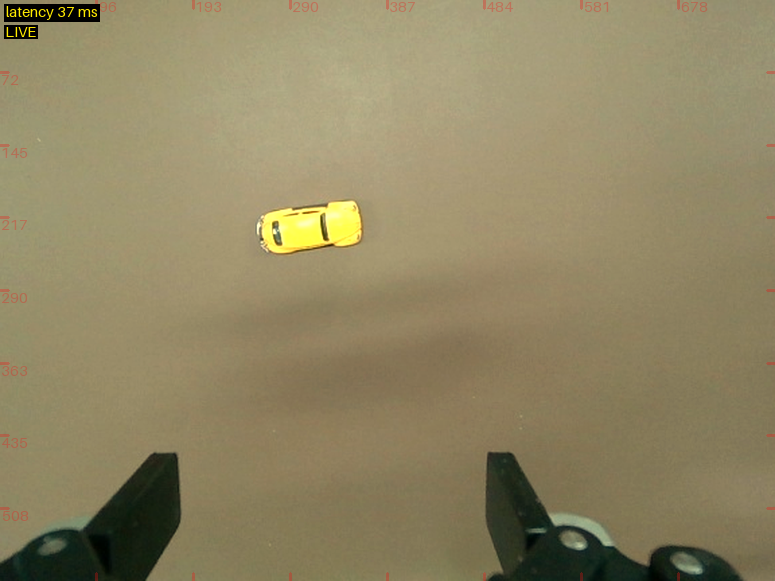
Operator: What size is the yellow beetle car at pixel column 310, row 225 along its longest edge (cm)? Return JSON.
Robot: {"estimate_cm": 11.1}
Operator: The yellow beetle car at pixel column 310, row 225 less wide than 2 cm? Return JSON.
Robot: {"estimate": false}
